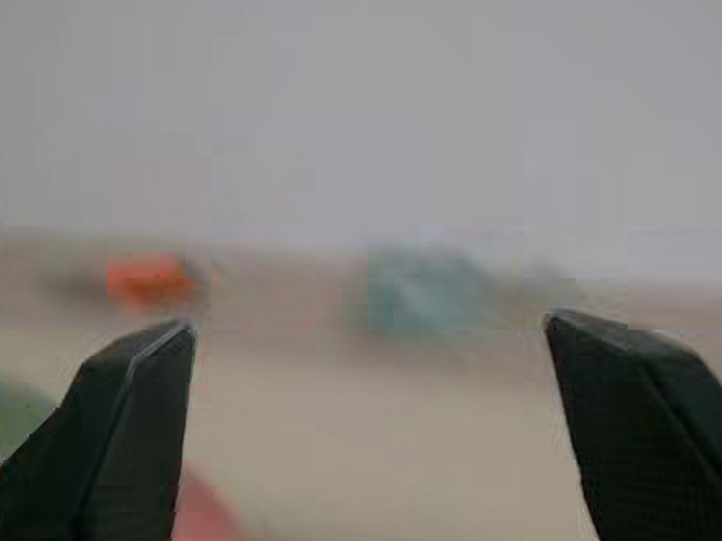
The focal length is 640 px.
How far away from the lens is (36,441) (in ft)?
0.210

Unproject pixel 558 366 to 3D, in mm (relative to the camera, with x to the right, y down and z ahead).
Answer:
(31, 15, 104)

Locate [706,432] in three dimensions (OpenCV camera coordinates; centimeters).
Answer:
(3.5, 1.7, 6.7)

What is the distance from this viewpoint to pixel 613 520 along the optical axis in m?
0.083

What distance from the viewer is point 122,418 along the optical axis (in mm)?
67

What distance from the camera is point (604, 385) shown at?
86 millimetres

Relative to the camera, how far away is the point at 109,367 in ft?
0.239

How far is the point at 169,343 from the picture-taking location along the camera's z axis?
8.8 centimetres

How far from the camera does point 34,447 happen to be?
63mm

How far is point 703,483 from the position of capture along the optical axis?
0.213 feet

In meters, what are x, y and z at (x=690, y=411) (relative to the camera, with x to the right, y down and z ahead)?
(0.034, 0.015, 0.069)

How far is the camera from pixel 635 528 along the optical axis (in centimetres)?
7.7
